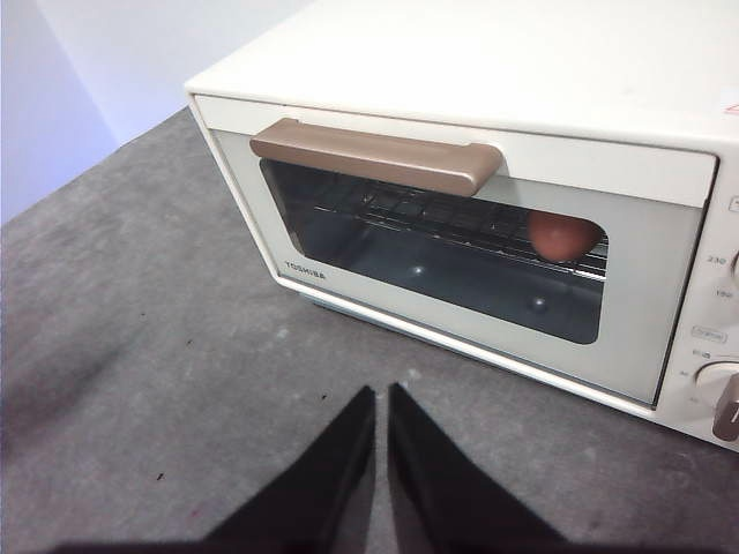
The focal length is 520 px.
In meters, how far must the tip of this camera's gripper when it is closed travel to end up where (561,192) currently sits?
0.144

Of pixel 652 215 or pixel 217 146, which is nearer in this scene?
pixel 652 215

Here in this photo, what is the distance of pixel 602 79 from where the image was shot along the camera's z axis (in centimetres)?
22.2

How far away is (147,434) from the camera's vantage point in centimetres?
38.8

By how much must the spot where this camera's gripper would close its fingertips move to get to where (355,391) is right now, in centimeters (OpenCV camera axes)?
(-1.8, 5.5, 25.5)

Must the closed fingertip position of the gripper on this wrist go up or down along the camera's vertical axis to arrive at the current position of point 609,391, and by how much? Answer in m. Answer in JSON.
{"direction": "down", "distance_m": 0.037}

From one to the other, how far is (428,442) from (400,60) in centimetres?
24.3

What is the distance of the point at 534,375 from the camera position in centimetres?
32.5

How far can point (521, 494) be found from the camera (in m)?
0.302

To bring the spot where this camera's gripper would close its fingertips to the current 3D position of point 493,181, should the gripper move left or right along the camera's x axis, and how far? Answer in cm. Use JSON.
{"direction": "right", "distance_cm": 5.2}

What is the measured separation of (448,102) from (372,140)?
0.041 m

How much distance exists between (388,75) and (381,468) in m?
0.235

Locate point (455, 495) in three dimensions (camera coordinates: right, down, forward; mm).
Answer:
(11, 32, 75)

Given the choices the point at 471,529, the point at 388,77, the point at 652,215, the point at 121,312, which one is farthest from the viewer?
the point at 121,312

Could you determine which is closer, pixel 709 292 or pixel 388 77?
pixel 709 292

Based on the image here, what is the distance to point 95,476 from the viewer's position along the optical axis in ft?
1.217

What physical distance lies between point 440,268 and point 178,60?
70.1 cm

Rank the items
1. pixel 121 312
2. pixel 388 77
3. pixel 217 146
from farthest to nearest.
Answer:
pixel 121 312
pixel 217 146
pixel 388 77

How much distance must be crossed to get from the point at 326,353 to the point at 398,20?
24.4cm

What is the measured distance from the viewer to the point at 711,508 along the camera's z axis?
0.905 ft

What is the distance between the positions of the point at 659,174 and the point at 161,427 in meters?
0.364

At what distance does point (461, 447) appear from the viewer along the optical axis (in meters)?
0.330

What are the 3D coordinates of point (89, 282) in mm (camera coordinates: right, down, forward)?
(-302, 7, 548)

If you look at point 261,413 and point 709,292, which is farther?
point 261,413

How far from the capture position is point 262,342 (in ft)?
1.425

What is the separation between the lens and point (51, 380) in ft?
1.482

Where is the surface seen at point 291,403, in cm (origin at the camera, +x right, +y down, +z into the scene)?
(-6.4, 9.4, 38.2)
